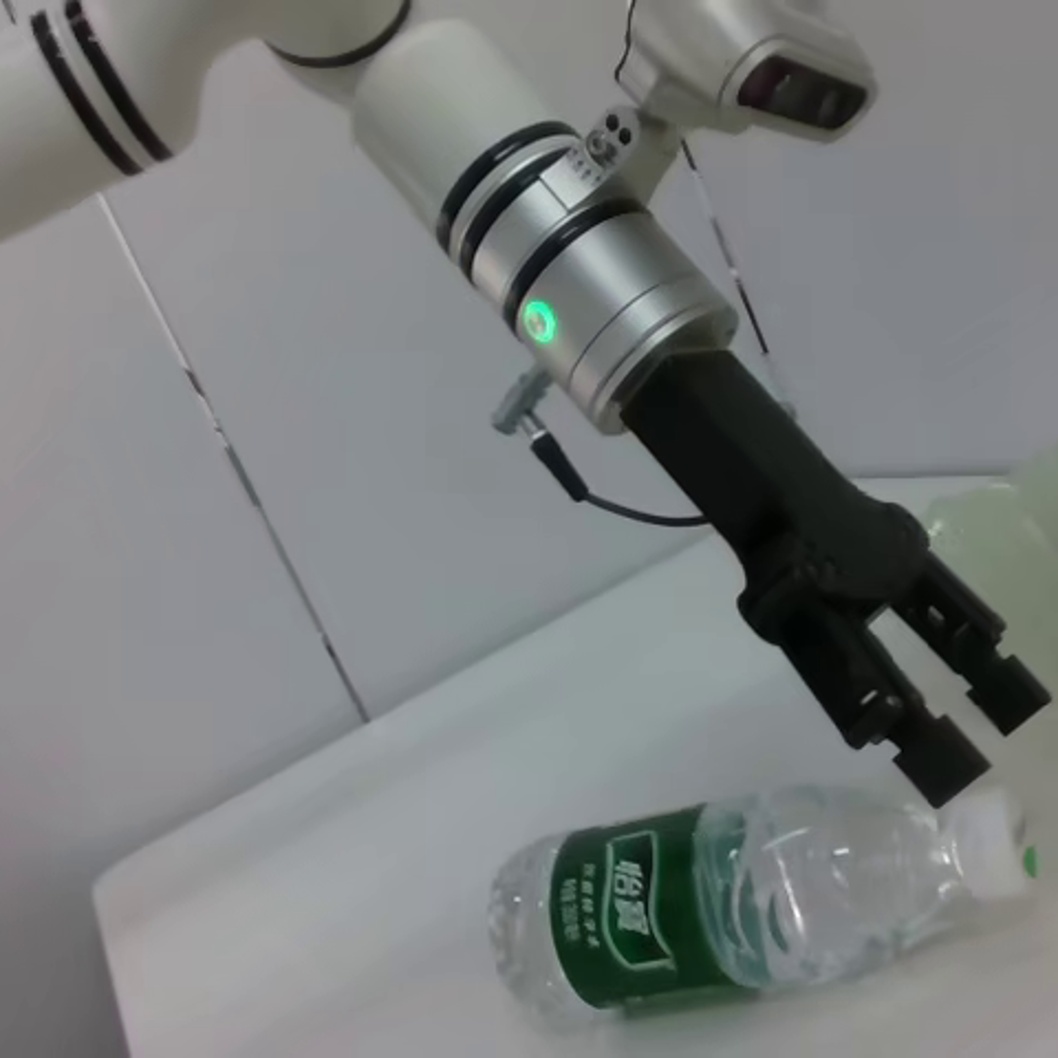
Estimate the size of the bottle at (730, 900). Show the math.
Real span ≈ 17.8 cm
Opposite edges: (494, 948), (1020, 843)
Span in pixels = √((1020 − 494)² + (948 − 843)²) = 536 px
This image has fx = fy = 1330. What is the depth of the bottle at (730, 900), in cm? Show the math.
Distance from the camera = focal length × real span ÷ span in pixels = 1330 × 17.8 ÷ 536 = 44.2 cm
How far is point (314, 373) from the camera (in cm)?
91.9
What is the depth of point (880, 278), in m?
0.90
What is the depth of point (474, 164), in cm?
43.0
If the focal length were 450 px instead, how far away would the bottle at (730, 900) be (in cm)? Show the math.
Distance from the camera = focal length × real span ÷ span in pixels = 450 × 17.8 ÷ 536 = 14.9 cm
